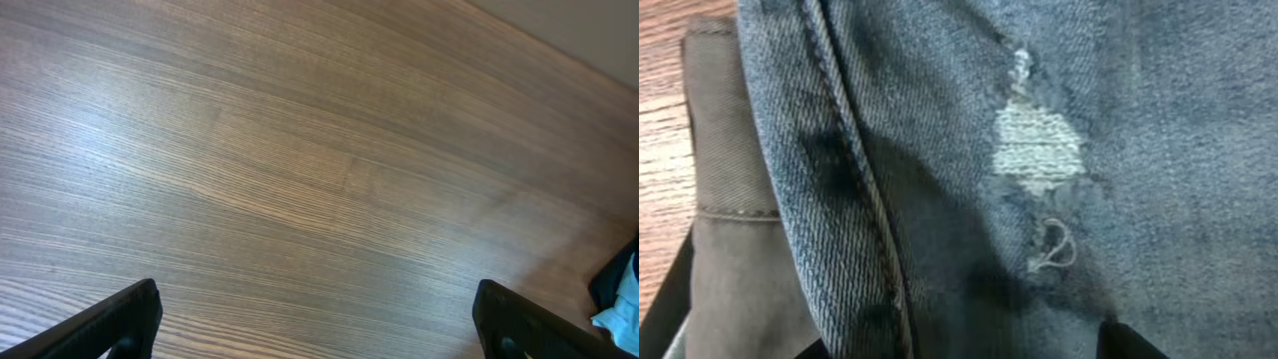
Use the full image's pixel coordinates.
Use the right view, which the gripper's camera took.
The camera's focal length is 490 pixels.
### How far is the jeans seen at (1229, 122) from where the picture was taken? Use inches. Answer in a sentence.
The distance between the lens and the jeans seen at (1229, 122) is 3.6 inches.

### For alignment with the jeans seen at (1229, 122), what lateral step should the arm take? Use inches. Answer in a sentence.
With respect to the gripper tips, the lateral displacement of the jeans seen at (1229, 122) is 1.8 inches right.

